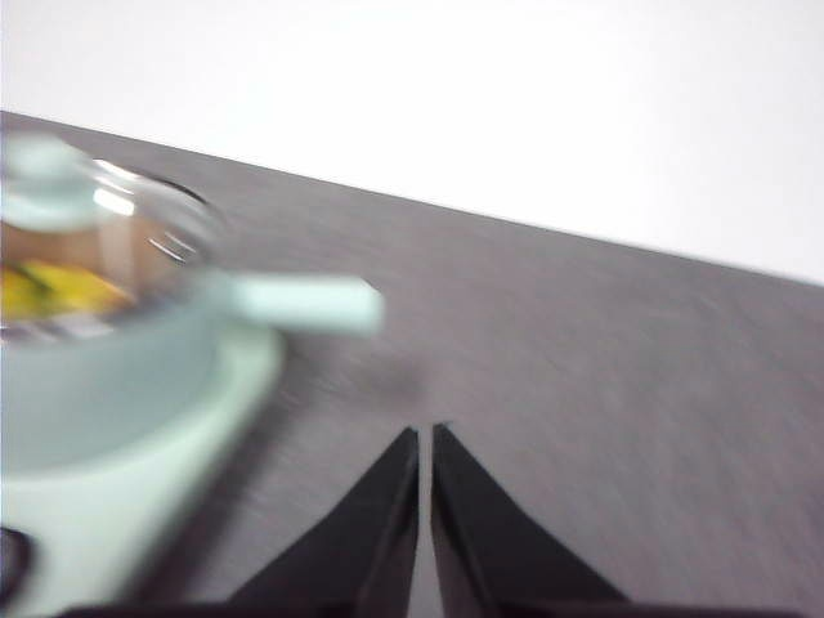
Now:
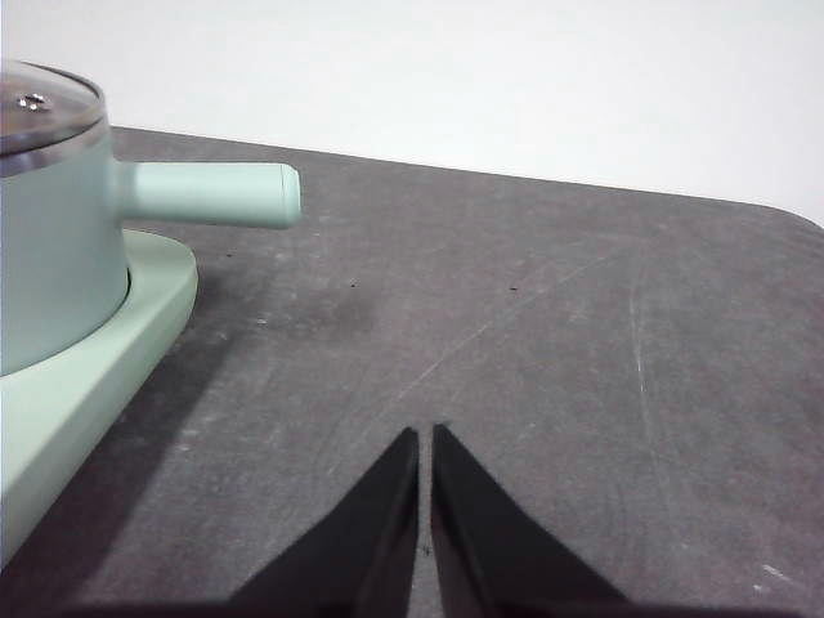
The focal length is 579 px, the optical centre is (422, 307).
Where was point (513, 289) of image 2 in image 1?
[556, 370]
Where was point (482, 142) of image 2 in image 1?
[542, 201]
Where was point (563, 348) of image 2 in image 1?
[596, 442]
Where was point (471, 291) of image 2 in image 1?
[517, 370]
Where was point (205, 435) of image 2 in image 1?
[278, 505]
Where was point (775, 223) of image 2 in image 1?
out of view
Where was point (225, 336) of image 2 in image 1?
[295, 399]
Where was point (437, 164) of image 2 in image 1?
[496, 216]
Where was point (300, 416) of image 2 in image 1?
hidden
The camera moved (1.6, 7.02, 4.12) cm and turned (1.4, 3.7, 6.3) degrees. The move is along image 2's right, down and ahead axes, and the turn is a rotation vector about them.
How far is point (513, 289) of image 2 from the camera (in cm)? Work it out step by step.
Same point in image 1: (556, 370)
Lens distortion: small
Without the rotation = (556, 370) rotated by (-1.4, -3.7, -6.3) degrees = (524, 371)
Disparity in y = 371 - 289 = 82 px
Pixels from centre = 371 - 307 = 64 px
Depth = (focal length × move down - pixels from centre × move ahead) / disparity = (579 × 7.02 - 64 × 4.12) / 82 = (4064.58 - 263.68) / 82 = 3800.9 / 82 = 46.4 cm
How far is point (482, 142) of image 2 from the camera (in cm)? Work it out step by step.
Same point in image 1: (542, 201)
Lens distortion: small
Without the rotation = (542, 201) rotated by (-1.4, -3.7, -6.3) degrees = (492, 206)
Disparity in y = 206 - 142 = 64 px
Pixels from centre = 206 - 307 = -101 px
Depth = (focal length × move down - pixels from centre × move ahead) / disparity = (579 × 7.02 - (-101) × 4.12) / 64 = (4064.58 - (-416.12)) / 64 = 4480.7 / 64 = 70.0 cm
